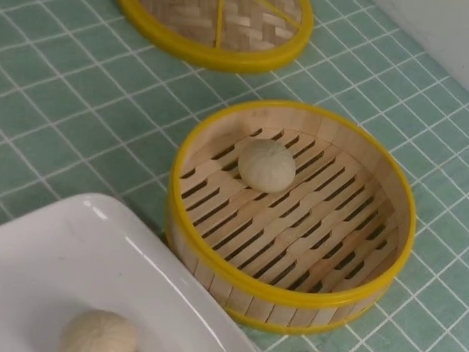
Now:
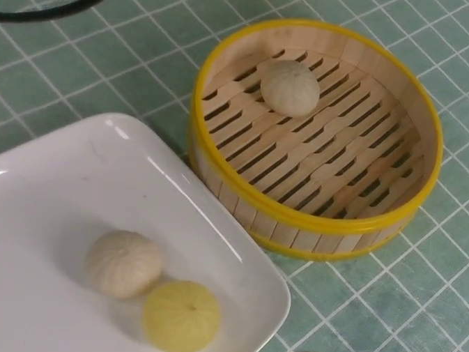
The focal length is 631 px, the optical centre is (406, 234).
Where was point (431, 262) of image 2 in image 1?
[406, 333]
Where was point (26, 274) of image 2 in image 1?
out of view
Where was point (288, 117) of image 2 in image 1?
[265, 193]
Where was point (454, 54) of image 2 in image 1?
[426, 128]
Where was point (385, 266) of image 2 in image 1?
[360, 338]
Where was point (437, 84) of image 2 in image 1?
[410, 158]
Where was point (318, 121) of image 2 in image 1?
[294, 196]
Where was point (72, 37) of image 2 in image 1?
[52, 119]
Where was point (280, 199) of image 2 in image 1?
[255, 274]
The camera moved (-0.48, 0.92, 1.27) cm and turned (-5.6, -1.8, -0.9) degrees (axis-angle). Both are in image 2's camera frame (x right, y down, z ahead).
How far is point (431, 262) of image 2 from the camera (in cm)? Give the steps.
In image 1: (406, 333)
Lens distortion: small
Corrected for the turn = (406, 333) rotated by (5.6, 1.8, 0.9) degrees = (425, 271)
Disparity in y = 271 - 262 = 9 px, too small to triangulate
Depth ≈ 60.8 cm
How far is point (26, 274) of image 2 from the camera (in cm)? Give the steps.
In image 1: out of view, so can't triangulate
Depth ≈ 46.4 cm
